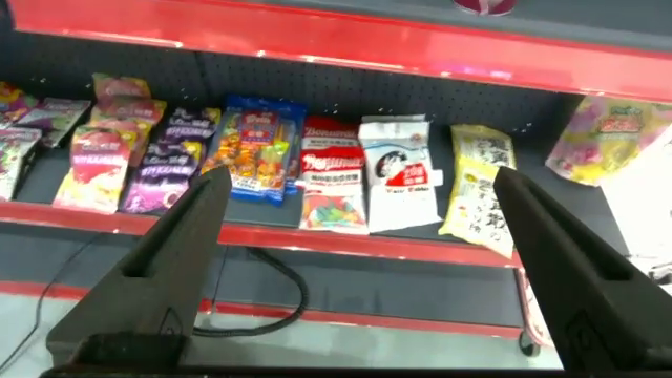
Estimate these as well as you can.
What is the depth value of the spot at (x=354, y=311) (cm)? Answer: 96 cm.
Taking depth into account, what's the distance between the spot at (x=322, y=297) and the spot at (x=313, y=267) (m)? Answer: 0.09 m.
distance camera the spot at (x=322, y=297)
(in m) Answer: 0.97 m.
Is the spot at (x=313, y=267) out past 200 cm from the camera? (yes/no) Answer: No.
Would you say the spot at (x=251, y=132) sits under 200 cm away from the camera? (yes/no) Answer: Yes.
